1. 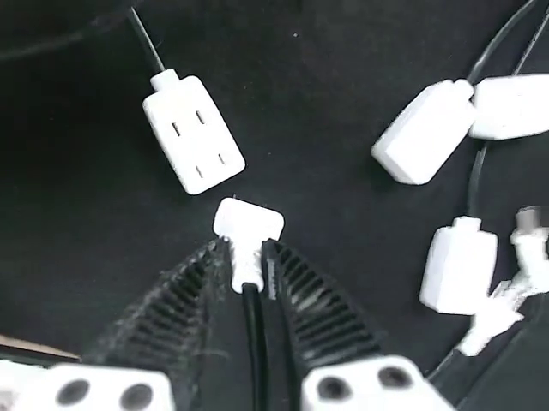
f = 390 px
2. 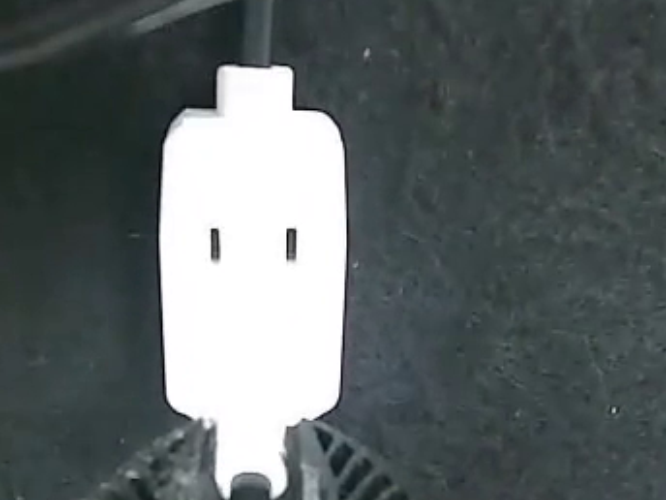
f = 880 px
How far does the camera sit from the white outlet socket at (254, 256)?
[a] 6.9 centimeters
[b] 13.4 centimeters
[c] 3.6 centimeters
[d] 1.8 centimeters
[b]
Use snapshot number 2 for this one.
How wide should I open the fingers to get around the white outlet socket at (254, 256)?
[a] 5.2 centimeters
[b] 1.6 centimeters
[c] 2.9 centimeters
[c]
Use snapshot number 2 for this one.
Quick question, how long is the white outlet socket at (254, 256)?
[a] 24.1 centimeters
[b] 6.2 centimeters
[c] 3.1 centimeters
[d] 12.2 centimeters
[b]
